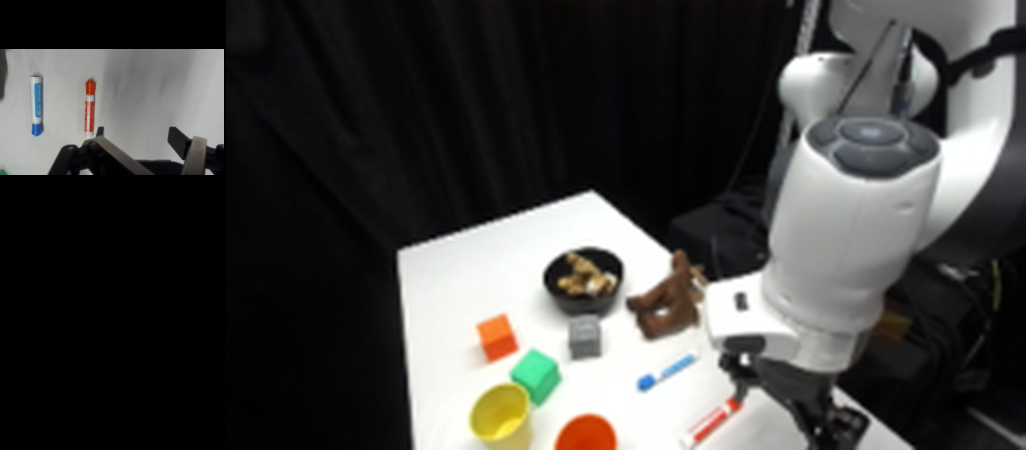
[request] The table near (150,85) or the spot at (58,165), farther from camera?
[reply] I'd go with the table near (150,85).
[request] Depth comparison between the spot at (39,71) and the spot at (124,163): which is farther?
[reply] The spot at (39,71) is farther.
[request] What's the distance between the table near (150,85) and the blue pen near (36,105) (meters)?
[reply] 0.223 metres
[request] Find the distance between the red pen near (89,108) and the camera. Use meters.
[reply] I'd say 0.228 metres.
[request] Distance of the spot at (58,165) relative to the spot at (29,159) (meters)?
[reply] 0.255 metres
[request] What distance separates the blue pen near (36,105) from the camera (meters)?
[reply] The camera is 0.229 metres from the blue pen near (36,105).
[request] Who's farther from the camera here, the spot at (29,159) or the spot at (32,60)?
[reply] the spot at (29,159)
